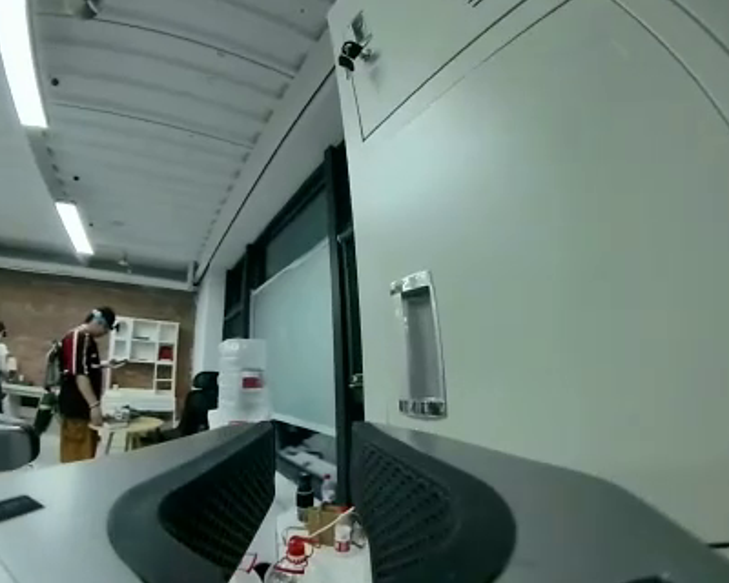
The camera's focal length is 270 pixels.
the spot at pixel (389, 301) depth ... 24.1 centimeters
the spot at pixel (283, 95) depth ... 163.0 centimeters
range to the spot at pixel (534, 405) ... 14.1 centimeters
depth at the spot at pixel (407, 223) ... 23.5 centimeters
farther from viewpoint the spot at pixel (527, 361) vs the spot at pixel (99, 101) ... the spot at pixel (99, 101)
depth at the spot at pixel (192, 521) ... 4.9 centimeters
